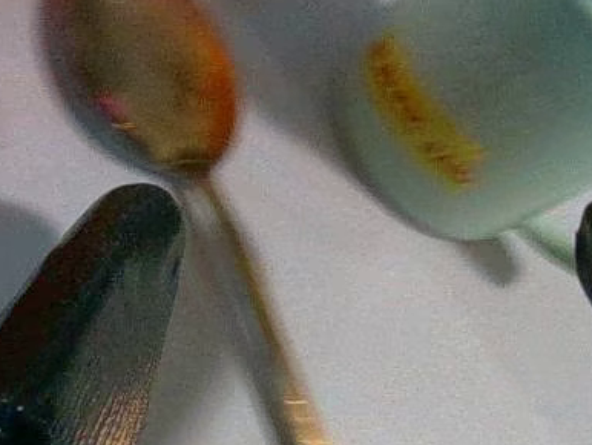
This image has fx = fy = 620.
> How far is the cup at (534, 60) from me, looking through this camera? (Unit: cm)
11.7
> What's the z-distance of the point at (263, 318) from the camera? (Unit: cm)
12.7
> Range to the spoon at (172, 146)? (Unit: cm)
12.9
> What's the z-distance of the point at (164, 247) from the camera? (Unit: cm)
9.0
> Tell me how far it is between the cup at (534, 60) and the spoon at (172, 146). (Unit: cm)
7.5
